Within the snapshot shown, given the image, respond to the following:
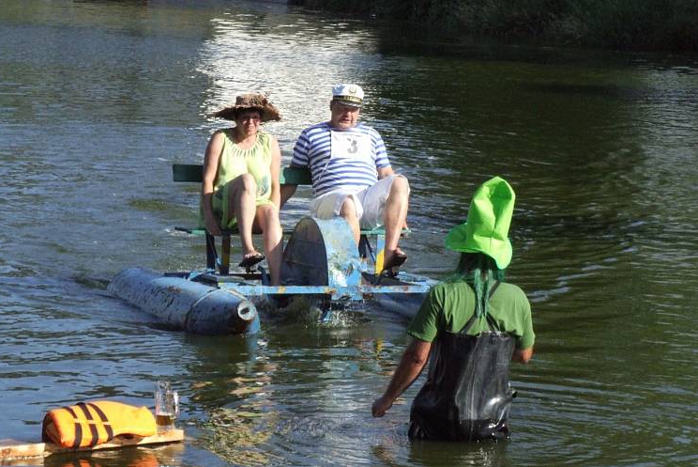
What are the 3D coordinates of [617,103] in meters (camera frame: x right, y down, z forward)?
(5.03, -2.42, 48.18)

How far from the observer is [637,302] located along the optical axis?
63.2 feet

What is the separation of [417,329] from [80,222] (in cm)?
1311

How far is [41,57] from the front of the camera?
183ft

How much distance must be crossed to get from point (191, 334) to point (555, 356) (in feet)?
8.02

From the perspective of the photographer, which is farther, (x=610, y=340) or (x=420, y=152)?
(x=420, y=152)

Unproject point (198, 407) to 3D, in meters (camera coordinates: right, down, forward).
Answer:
(-0.81, 0.94, 13.88)

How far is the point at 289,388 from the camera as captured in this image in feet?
48.1

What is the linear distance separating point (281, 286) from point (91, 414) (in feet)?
17.0

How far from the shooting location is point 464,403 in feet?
38.4

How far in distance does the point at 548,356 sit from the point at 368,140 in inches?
137

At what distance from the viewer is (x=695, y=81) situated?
190ft

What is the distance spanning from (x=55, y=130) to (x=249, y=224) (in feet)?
58.0

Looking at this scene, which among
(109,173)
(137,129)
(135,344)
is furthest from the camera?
(137,129)

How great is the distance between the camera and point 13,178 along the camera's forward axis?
27964 millimetres

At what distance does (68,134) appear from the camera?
1364 inches

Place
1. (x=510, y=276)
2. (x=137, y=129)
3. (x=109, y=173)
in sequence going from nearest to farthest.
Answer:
(x=510, y=276), (x=109, y=173), (x=137, y=129)

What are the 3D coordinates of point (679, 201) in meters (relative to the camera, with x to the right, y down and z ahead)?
(3.57, -0.34, 27.83)

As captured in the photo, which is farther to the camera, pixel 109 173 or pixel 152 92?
pixel 152 92

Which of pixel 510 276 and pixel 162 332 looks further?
pixel 510 276

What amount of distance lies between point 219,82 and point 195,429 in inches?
1513

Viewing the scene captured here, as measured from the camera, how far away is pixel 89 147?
107 feet

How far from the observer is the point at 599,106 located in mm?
47376
